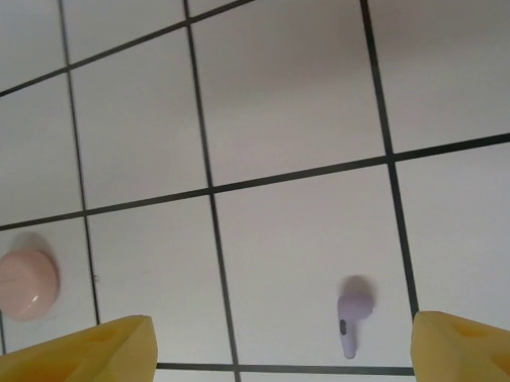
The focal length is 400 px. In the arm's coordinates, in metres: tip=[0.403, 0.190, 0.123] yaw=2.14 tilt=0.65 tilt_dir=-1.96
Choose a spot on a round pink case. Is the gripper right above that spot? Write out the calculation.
Round pink case: pixel (24, 284)
Where the gripper would land: (371, 268)
Gap right in the picture ≈ -0.224 m
Gap up in the picture ≈ -0.017 m
Picture right, in the arm's axes = (cos(yaw), sin(yaw)) = (cos(2.14), sin(2.14)) = (-0.539, 0.842)
Picture up, in the arm's axes = (-sin(yaw), cos(yaw)) = (-0.842, -0.539)
Move = gap right · picture right + gap up · picture up = -0.224 · (-0.539, 0.842) + (-0.017) · (-0.842, -0.539) = (0.135, -0.179) m
Goal = tip + move = (0.403, 0.190) + (0.135, -0.179) = (0.538, 0.011) m
Length of the move = √(0.135² + (-0.179)²) = 0.224 m
Lined up (within 0.02 m)? 0.224 ≥ 0.02, so no
